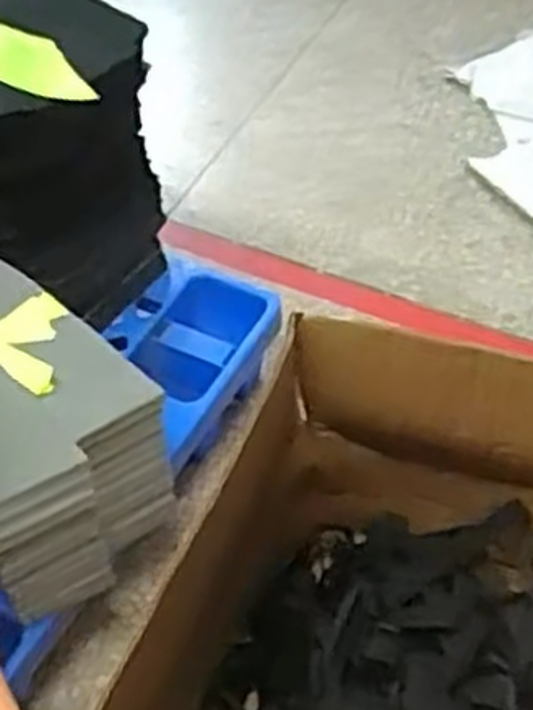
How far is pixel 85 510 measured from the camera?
100.0cm

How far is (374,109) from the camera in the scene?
70.47 inches

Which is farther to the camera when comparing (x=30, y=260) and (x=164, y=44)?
(x=164, y=44)

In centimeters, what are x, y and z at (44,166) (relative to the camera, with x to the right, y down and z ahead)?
(-22.5, -19.1, 106.1)

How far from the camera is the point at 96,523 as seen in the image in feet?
3.360

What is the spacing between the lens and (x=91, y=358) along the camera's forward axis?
1013 mm

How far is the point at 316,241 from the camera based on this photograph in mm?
1598

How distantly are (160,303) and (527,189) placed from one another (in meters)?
0.665

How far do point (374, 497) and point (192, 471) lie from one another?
27.9 cm

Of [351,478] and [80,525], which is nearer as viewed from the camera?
[80,525]

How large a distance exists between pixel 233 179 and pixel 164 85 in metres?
0.292

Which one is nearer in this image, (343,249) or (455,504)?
(455,504)

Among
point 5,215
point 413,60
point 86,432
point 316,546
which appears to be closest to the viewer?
point 86,432

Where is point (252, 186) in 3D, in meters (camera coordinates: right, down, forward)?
(-0.023, -0.271, 1.701)

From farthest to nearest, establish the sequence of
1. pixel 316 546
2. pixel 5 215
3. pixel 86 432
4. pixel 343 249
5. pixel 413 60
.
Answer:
pixel 413 60, pixel 343 249, pixel 316 546, pixel 5 215, pixel 86 432

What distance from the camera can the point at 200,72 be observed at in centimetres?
190.7

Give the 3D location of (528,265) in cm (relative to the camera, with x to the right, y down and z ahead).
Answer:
(37.1, -12.8, 154.1)

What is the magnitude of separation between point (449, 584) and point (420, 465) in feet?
0.391

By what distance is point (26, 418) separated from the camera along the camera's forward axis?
3.221ft

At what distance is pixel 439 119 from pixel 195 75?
44.8cm

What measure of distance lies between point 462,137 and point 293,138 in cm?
27.2

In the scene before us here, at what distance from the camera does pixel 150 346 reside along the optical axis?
1323 mm

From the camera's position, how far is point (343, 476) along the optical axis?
1.137m
